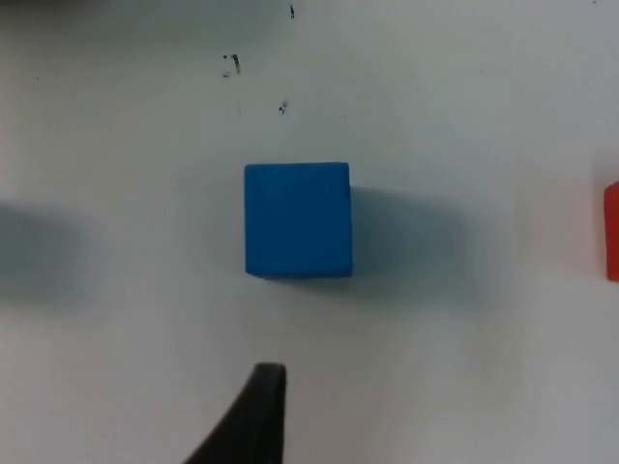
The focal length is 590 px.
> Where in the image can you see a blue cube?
<297, 219>
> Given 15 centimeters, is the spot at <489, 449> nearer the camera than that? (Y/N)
N
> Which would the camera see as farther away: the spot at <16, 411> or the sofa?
I don't see any sofa in this image.
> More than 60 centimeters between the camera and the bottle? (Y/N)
I'd need a view that shows the bottle, and this one doesn't.
